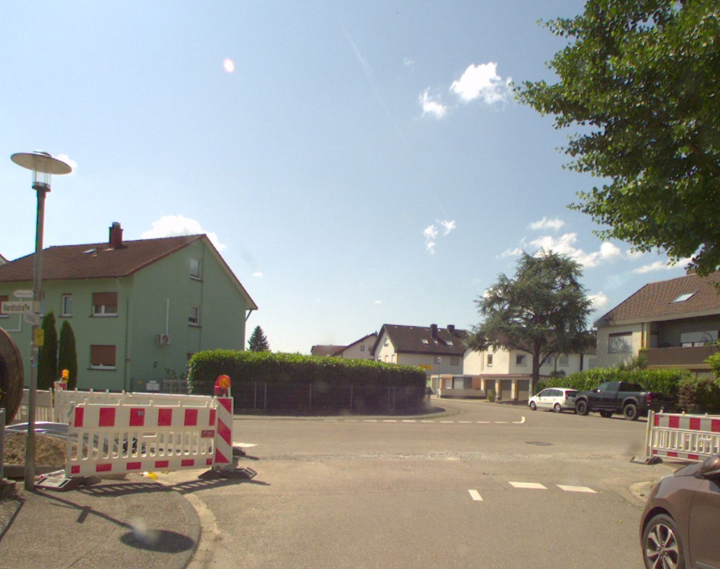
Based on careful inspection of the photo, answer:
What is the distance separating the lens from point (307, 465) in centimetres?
898

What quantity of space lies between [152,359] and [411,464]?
23093mm

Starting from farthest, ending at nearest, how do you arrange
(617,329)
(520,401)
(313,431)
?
(520,401)
(617,329)
(313,431)

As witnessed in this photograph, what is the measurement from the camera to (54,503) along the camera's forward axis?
6.18 m

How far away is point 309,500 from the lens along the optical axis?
6721 mm

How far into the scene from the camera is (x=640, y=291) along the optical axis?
4497 cm

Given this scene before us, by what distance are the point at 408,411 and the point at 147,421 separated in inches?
830

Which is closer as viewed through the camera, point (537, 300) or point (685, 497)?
point (685, 497)

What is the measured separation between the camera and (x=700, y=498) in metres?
3.43

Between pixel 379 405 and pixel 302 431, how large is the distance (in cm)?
1188

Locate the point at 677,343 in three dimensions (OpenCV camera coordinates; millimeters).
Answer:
(22659, 4148, 37260)

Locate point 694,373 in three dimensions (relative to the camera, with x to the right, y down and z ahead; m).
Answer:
(19.54, 5.09, 30.15)

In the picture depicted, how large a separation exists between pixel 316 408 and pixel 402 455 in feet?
43.1

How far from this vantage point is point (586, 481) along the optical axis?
8.37 meters

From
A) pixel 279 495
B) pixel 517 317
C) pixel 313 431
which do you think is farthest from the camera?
pixel 517 317

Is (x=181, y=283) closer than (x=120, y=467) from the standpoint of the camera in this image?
No

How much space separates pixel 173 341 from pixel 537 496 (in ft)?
88.5

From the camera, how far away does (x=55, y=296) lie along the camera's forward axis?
30220mm

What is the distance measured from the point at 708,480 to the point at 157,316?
1154 inches

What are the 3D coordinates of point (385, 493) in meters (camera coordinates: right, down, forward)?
(0.35, 2.80, 6.99)

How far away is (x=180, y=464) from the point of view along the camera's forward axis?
7.88 m

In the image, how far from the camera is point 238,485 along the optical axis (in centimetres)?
729

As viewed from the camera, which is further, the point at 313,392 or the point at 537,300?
the point at 537,300
